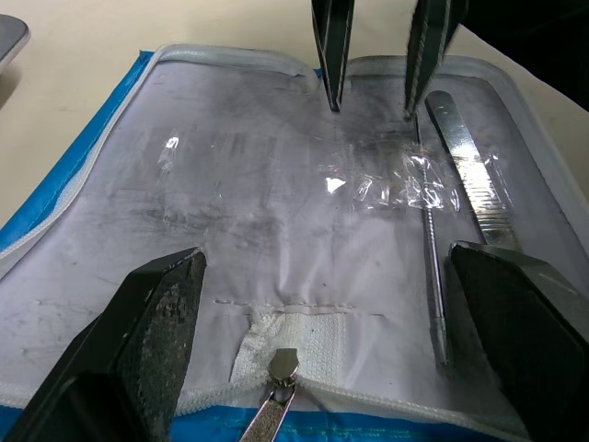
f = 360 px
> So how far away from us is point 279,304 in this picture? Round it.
Roughly 9 cm.
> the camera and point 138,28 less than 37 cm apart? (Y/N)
Y
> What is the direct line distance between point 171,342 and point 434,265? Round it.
Just about 7 cm.
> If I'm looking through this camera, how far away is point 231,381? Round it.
About 8 cm from the camera.
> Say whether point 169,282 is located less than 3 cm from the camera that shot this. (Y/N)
N
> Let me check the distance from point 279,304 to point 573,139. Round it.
roughly 14 cm
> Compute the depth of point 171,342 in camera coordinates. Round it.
Roughly 8 cm.
